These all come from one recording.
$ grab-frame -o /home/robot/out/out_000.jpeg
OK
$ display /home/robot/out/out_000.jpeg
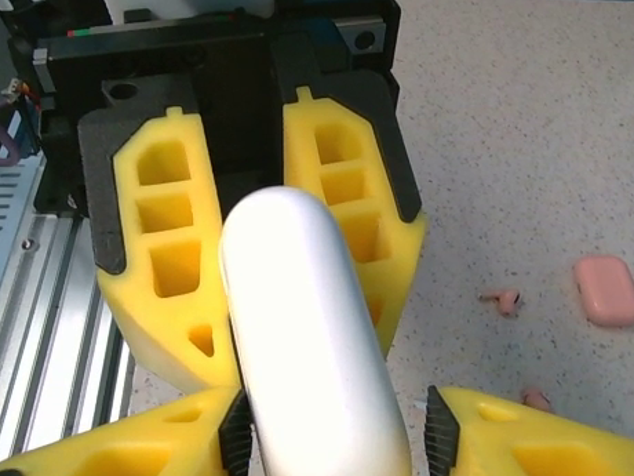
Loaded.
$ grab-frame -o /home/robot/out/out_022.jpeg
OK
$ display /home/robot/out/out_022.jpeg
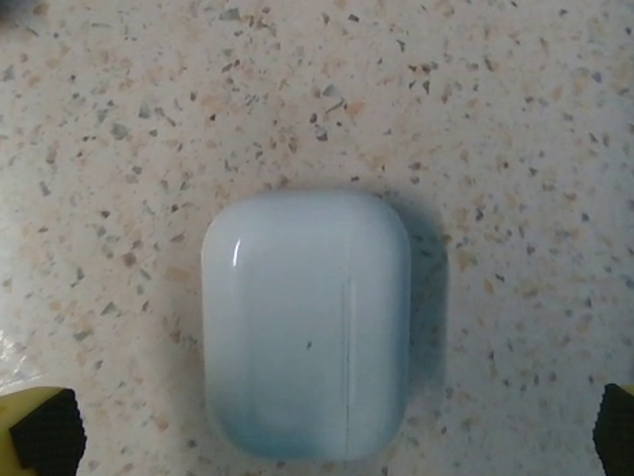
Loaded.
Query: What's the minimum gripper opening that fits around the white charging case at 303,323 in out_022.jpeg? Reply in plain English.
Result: Approximately 1.7 inches.
